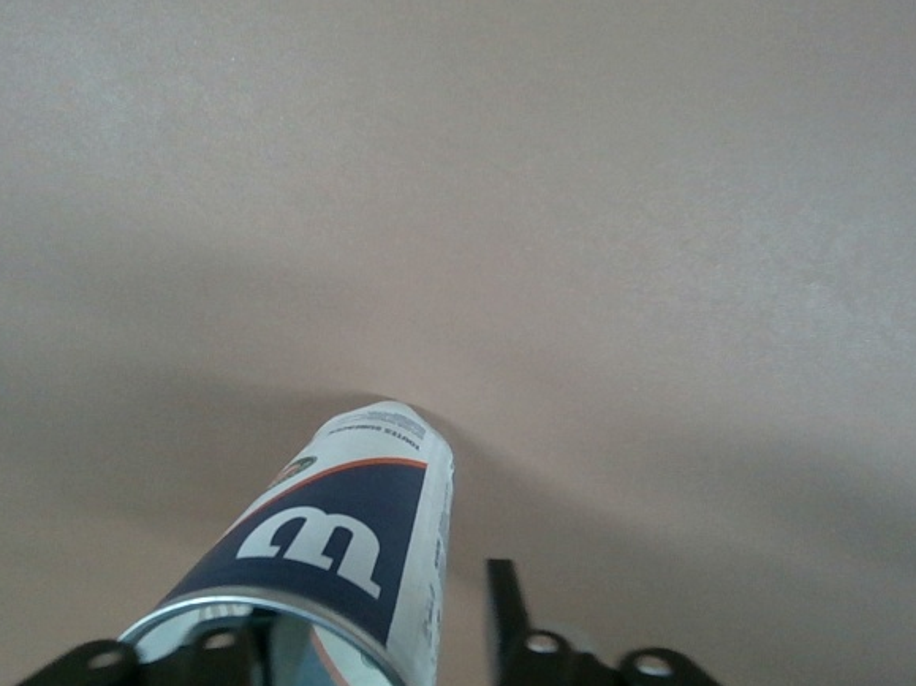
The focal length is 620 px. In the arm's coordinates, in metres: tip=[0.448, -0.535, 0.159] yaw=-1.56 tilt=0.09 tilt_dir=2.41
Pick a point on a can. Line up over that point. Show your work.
Can: pixel (340, 549)
Going straight down, the gripper lands at: (396, 614)
Offset right in the picture: about -0.014 m
Offset up in the picture: about 0.019 m
Picture right, in the arm's axes = (cos(yaw), sin(yaw)) = (cos(-1.56), sin(-1.56)) = (0.011, -1.000)
Picture up, in the arm's axes = (-sin(yaw), cos(yaw)) = (1.000, 0.011)
Move = offset right * picture right + offset up * picture up = -0.014 * (0.011, -1.000) + 0.019 * (1.000, 0.011) = (0.019, 0.014) m
New position = tip + move = (0.448, -0.535) + (0.019, 0.014) = (0.467, -0.521) m
Distance to move = sqrt(0.019^2 + 0.014^2) = 0.024 m
Already lined up (within 0.02 m)? 0.024 >= 0.02, so no
